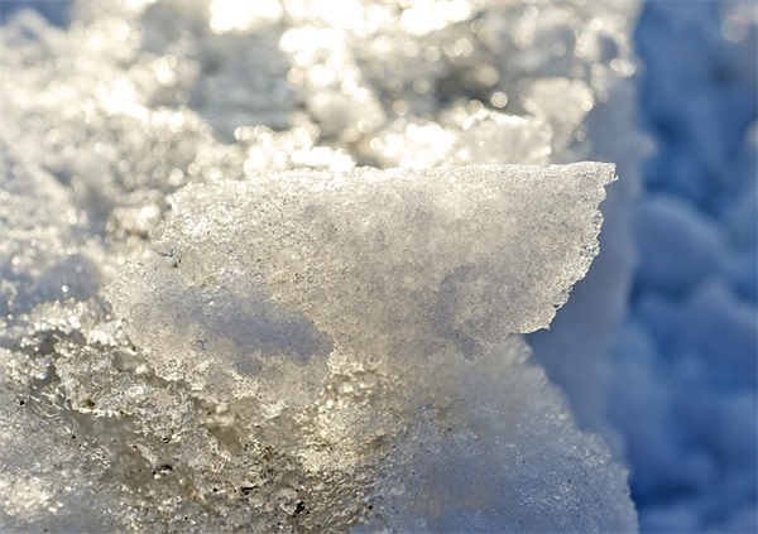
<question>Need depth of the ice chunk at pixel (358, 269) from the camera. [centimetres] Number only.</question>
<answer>31.6</answer>
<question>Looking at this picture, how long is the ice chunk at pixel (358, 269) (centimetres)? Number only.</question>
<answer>12.0</answer>
